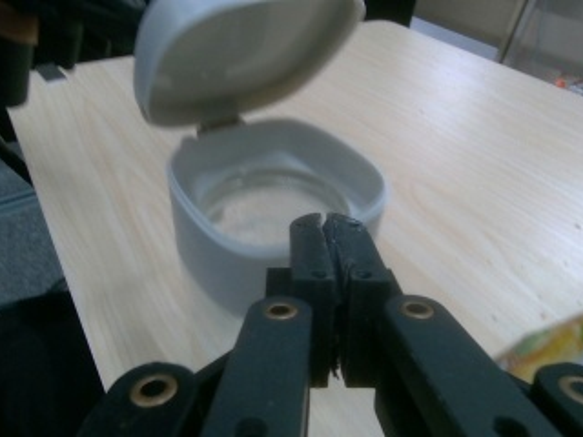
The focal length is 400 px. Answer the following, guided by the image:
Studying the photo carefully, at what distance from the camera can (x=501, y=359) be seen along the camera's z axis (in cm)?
21.8

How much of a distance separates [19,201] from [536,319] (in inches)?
54.22

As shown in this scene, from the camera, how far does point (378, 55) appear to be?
1.825ft

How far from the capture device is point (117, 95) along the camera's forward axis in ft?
1.351

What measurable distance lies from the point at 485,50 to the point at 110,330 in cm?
173.5

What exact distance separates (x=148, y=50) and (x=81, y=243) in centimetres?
15.6

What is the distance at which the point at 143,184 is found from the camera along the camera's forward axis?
1.013 ft

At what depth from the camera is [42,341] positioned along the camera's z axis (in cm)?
34.5

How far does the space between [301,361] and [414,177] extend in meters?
0.308

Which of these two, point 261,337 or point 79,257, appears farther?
point 79,257

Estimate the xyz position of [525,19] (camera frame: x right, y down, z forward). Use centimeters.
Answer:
(81.3, -69.3, 137.3)

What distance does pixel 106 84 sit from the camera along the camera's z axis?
16.86 inches

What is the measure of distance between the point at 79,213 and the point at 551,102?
1.721ft

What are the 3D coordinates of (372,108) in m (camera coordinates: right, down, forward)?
(0.089, -0.121, 0.435)

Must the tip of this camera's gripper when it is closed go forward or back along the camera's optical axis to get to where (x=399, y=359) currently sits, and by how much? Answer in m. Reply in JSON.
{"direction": "back", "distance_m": 0.051}

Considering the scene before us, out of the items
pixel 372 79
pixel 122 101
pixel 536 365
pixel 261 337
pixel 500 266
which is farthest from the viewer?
pixel 372 79

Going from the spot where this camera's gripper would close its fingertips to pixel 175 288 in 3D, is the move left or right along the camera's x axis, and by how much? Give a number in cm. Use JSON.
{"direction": "left", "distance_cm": 7.7}

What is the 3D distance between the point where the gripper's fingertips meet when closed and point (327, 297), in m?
0.037

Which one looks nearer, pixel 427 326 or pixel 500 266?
pixel 427 326

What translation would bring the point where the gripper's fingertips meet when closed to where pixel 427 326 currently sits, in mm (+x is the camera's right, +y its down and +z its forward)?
(14, 11, -48)

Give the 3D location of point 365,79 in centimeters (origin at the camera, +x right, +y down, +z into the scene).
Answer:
(9.2, -17.3, 49.2)

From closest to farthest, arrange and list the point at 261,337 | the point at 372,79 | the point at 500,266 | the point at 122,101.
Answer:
the point at 261,337
the point at 500,266
the point at 122,101
the point at 372,79

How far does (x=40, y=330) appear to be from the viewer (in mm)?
354

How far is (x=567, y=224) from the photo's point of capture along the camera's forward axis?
31.1 centimetres

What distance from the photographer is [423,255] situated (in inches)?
10.73

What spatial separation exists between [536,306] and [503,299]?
2.0cm

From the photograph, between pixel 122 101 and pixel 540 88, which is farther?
pixel 540 88
